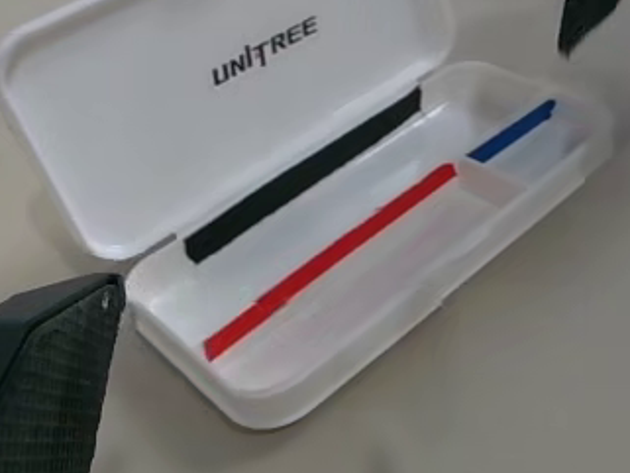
the surface at (279, 420) z distance from camera: 24.5 cm
the surface at (307, 250) z distance from camera: 30.3 cm
the surface at (460, 118) z distance from camera: 35.7 cm
